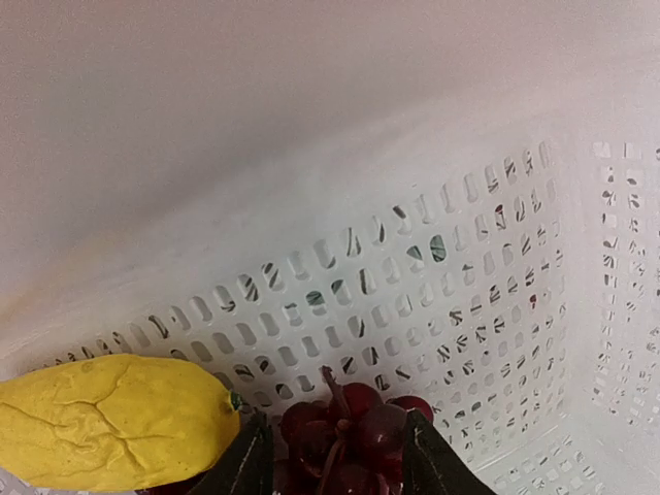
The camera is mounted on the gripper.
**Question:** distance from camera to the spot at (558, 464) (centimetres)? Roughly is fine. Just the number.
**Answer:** 16

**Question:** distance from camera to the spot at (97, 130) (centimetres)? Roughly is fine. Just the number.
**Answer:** 10

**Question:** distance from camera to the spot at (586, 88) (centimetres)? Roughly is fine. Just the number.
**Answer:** 12

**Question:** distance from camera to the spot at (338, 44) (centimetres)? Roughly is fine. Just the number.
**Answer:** 10

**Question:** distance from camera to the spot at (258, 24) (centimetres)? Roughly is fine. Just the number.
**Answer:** 9

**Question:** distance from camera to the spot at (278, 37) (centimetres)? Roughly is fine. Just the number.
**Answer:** 10

